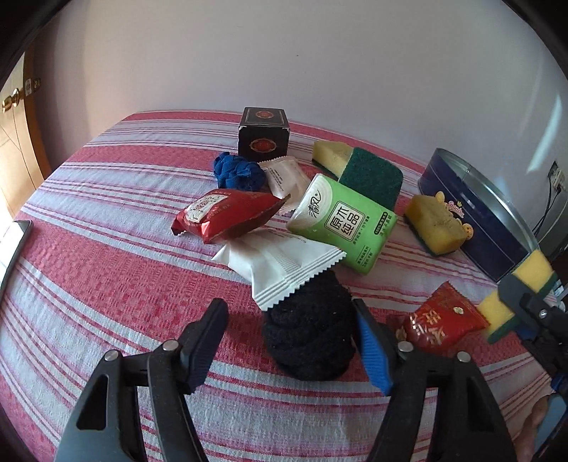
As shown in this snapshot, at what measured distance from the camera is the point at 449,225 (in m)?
0.183

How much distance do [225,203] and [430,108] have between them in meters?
0.471

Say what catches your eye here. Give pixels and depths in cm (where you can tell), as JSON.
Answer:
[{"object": "red snack bag", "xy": [440, 323], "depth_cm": 9.5}, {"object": "blue scrunchie", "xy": [238, 170], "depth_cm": 18.1}, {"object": "white packet", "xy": [280, 263], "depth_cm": 10.3}, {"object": "phone", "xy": [14, 242]}, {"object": "green tissue pack", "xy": [340, 220], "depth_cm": 14.4}, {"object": "black knitted ball", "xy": [312, 337], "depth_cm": 9.0}]

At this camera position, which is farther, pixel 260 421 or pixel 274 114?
pixel 274 114

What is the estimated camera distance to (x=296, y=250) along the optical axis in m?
0.110

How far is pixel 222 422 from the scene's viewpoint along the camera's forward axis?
81 mm

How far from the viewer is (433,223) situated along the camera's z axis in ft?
0.594

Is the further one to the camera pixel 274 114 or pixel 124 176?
pixel 274 114

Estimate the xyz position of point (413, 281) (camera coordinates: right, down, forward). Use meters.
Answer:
(0.111, 0.032, 0.164)

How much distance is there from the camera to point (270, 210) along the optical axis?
11.5 cm

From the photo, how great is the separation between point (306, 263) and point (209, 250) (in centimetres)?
8.0

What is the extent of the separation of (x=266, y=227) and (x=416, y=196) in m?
0.165

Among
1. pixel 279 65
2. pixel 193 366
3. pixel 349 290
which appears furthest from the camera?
pixel 279 65

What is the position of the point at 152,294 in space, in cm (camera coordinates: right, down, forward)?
(-8.6, 3.2, 11.9)

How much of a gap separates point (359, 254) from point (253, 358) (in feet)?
0.305

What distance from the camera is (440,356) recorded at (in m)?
0.064

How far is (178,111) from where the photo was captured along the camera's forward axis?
0.358m

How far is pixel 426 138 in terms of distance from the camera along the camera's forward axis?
36.9cm
